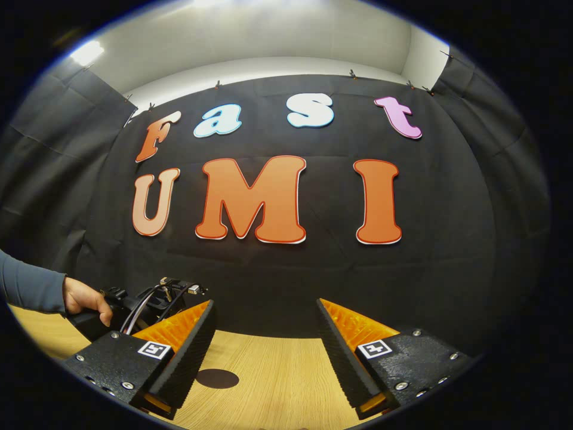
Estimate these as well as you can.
<question>Which one's further back, point (194, 140) or the black cloth wall at (262, 281)?</question>
<answer>point (194, 140)</answer>
<question>Tell me how far into the scene point (290, 97) sits, measured from the camera. Use inches. Number only.</question>
<answer>25.6</answer>
<question>Farther one, point (148, 169) or point (329, 180)?</question>
<answer>point (148, 169)</answer>
<question>Please tell me the depth of point (390, 113) as seen from the camera. Use inches. Number only.</question>
<answer>22.5</answer>
<question>Quick one: depth of point (393, 208) (inches)? Number only.</question>
<answer>20.0</answer>
<question>Roughly how far is point (194, 140) from the black cloth wall at (262, 281) in the actual scene (inches)? Number only.</question>
<answer>26.5</answer>
<question>So how far away from us is point (237, 220) in this picture (inches)? Number only.</question>
<answer>22.7</answer>
